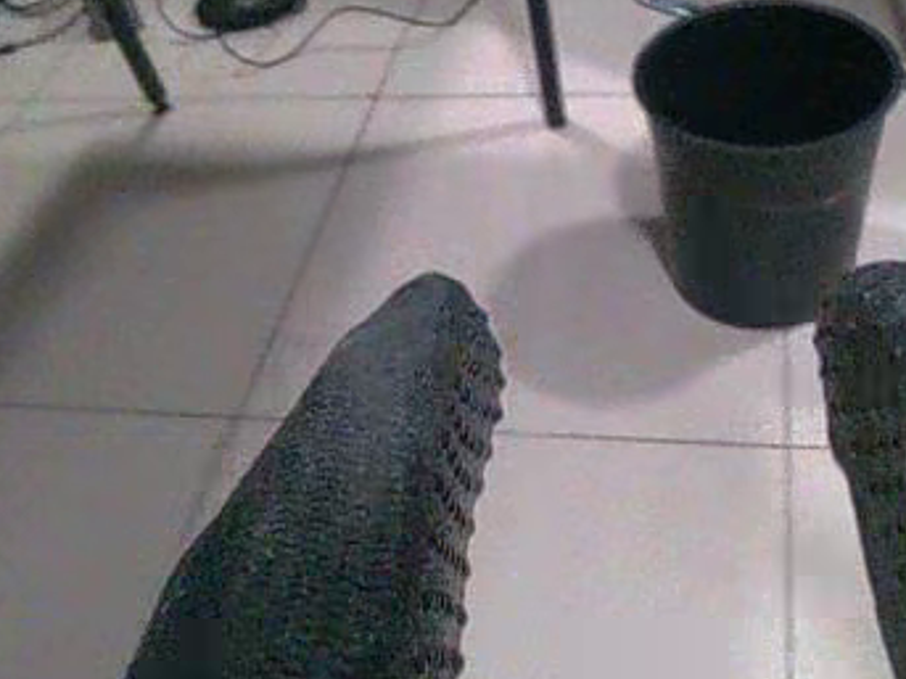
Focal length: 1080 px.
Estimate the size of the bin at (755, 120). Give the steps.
Physical size ≈ 31.0 cm
Edge pixels: (705, 313), (787, 1)
Size in the image = √((787 − 705)² + (313 − 1)²) = 323 px
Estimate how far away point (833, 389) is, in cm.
10.1
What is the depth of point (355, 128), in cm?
134.9
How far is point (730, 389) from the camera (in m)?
1.001
